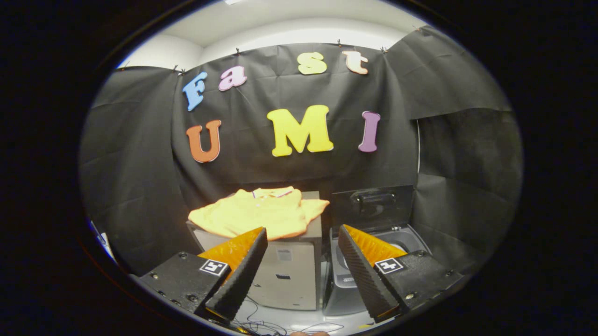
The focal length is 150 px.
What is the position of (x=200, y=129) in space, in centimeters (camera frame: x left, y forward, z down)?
(69.4, 80.5, -31.5)

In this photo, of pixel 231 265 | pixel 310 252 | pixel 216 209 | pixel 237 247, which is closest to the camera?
pixel 231 265

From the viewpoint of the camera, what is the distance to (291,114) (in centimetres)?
77.5

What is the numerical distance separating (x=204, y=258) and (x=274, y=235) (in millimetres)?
221

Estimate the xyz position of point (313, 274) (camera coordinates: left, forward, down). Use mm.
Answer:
(-29, 321, 338)

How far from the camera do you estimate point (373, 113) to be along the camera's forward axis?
2.589ft

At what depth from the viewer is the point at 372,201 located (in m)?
0.510

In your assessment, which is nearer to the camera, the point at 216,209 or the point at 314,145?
the point at 216,209

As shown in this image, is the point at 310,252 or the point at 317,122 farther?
the point at 317,122

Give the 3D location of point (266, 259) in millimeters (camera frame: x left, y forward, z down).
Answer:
(93, 312, 264)

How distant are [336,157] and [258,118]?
51.3cm

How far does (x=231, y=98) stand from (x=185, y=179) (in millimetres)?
758

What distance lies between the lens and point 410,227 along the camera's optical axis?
489 millimetres

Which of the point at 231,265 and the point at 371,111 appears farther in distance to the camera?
the point at 371,111

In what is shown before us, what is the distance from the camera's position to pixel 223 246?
9.3 centimetres

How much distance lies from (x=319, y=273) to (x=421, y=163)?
37.12 inches

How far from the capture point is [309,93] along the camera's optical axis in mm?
750

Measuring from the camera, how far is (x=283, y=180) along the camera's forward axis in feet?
2.858

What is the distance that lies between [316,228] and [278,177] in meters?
0.589

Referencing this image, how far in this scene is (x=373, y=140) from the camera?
831 millimetres

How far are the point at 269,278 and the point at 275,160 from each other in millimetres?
674

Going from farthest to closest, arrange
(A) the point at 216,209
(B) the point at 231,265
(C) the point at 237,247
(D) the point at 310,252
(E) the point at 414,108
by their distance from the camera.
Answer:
(E) the point at 414,108
(A) the point at 216,209
(D) the point at 310,252
(C) the point at 237,247
(B) the point at 231,265

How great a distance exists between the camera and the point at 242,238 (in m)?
0.115
